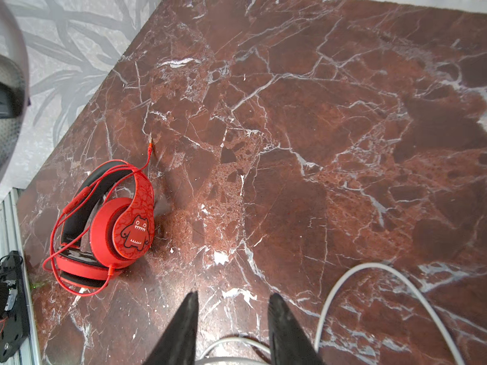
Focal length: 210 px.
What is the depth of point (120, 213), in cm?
26.3
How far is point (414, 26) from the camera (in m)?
0.237
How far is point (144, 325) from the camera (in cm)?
27.5
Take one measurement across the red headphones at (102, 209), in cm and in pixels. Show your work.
Actual size ≈ 12.3 cm
Edges: (77, 191), (150, 244)
Size in the image = sqrt((150 - 77)^2 + (244 - 191)^2) = 90 px
